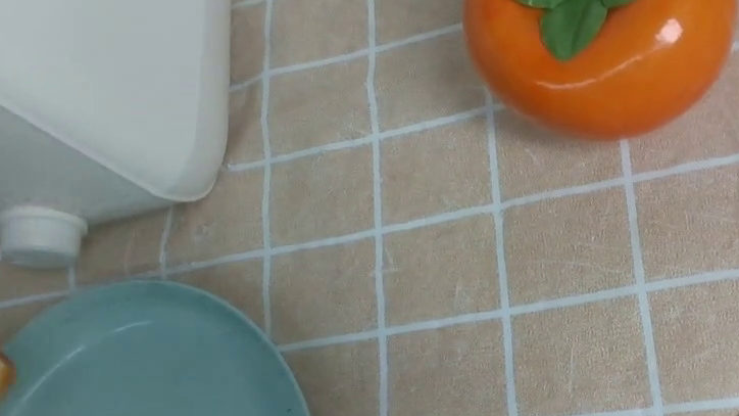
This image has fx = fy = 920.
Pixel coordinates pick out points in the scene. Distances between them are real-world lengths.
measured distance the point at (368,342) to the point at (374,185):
0.06 meters.
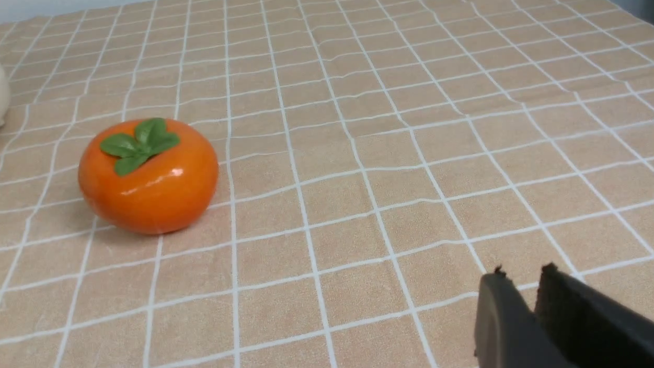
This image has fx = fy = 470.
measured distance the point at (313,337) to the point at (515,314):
0.17 meters.
